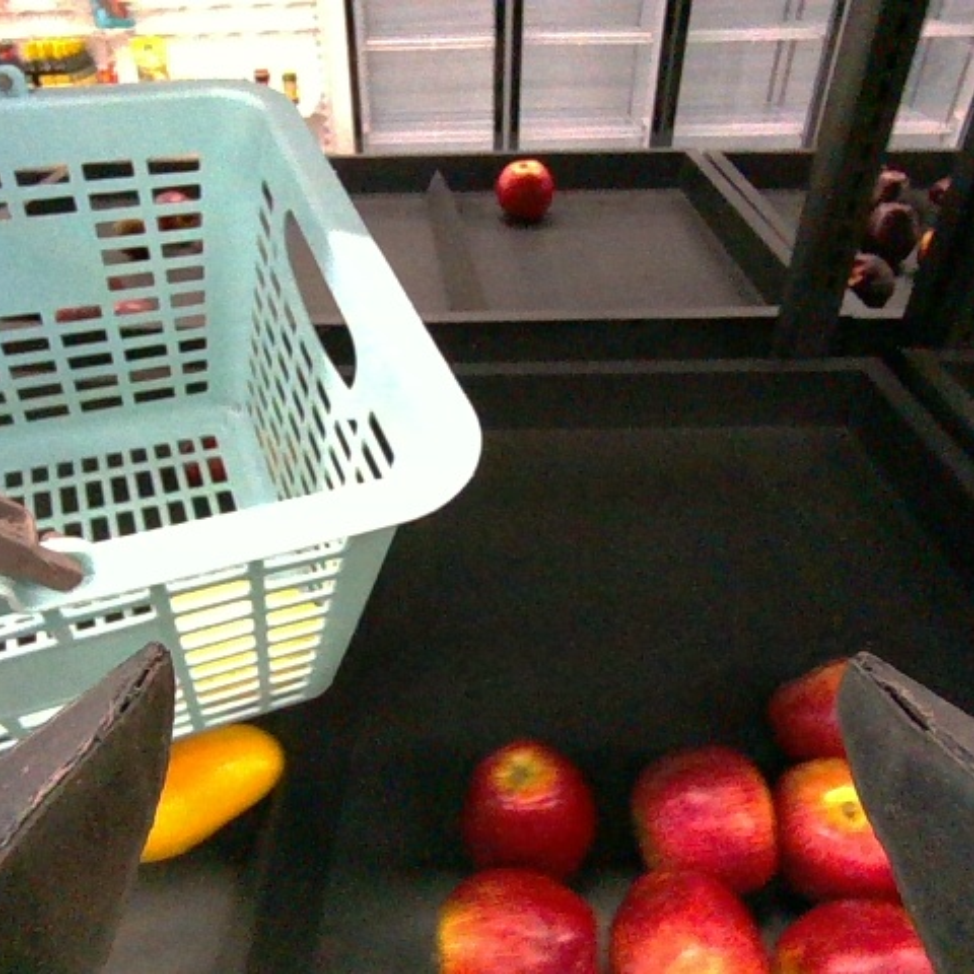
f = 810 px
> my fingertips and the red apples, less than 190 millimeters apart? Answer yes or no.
no
